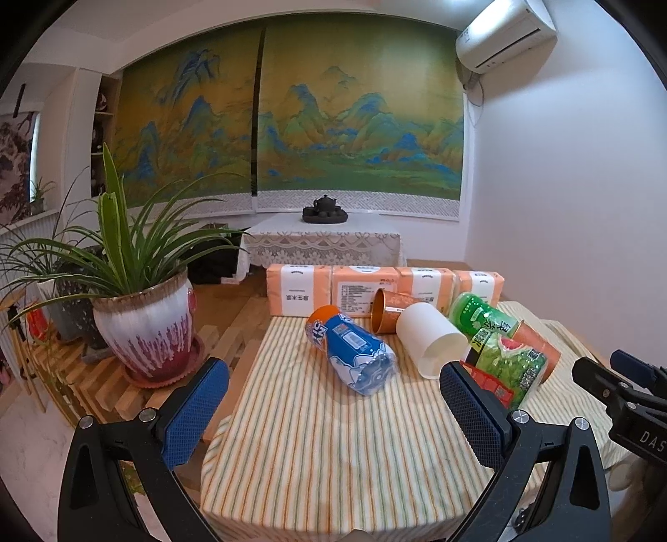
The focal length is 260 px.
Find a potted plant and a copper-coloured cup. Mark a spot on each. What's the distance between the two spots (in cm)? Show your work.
Potted plant: at (141, 308), depth ≈ 23.0 cm
Copper-coloured cup: at (387, 311), depth ≈ 37.4 cm
Difference in the image plane ≈ 29.7 cm
Depth difference = 37.4 - 23.0 = 14.4 cm
Distance = sqrt(difference in the image plane^2 + depth difference^2) = sqrt(29.7^2 + 14.4^2) = 33.0 cm
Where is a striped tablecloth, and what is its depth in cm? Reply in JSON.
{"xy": [316, 450], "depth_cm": 21.3}
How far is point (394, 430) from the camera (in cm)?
23.7
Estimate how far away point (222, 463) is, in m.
0.182
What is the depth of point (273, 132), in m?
1.512
